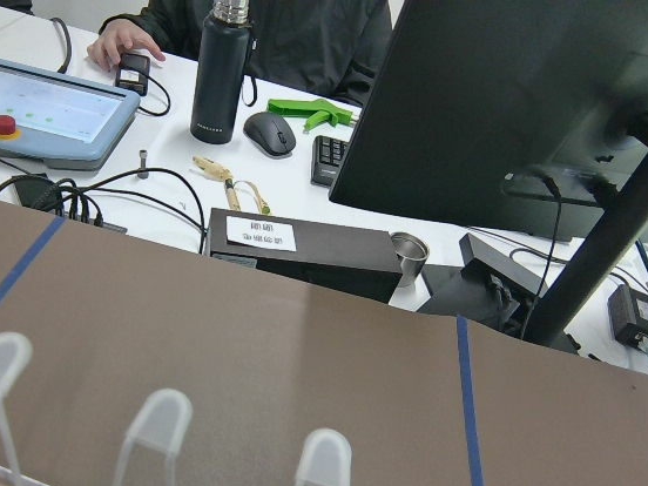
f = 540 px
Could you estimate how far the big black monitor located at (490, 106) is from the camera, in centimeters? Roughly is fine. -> About 51 cm.
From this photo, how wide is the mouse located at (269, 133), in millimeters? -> About 67 mm.
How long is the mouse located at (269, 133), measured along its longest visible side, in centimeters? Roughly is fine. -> About 10 cm.
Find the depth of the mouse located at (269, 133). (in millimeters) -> About 898 mm.
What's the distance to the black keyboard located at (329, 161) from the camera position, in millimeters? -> About 887 mm.
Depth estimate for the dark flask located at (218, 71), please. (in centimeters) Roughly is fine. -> About 80 cm.
